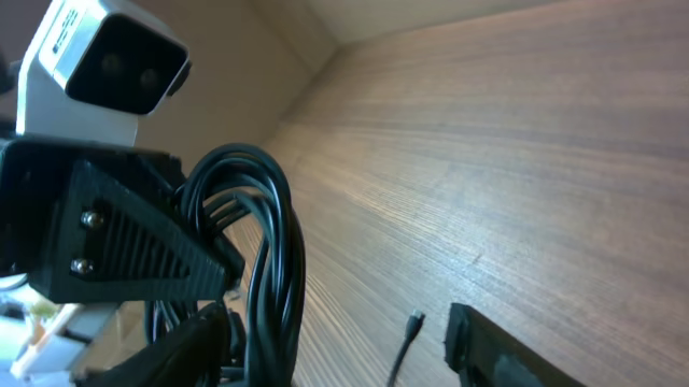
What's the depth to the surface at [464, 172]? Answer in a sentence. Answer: It's roughly 0.411m from the lens.
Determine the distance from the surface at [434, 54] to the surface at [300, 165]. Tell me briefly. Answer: Somewhere around 0.324m.
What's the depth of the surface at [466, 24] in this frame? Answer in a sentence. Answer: The depth is 0.598m.
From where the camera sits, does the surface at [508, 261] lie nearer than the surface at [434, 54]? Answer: Yep.
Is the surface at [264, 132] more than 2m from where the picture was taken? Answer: Nope.
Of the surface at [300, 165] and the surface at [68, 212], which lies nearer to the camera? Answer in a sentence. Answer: The surface at [68, 212] is the nearer one.
